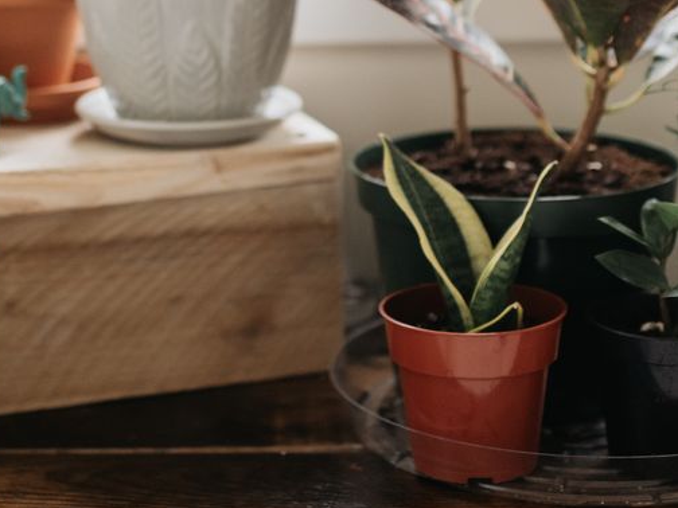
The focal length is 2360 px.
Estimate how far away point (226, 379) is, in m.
1.344
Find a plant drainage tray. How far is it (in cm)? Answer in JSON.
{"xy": [584, 442], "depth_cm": 125.0}
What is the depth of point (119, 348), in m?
1.317
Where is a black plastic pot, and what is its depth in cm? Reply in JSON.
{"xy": [542, 258], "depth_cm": 124.6}
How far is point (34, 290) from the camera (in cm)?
129.1
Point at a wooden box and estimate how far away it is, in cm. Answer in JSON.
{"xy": [57, 270], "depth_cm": 129.4}
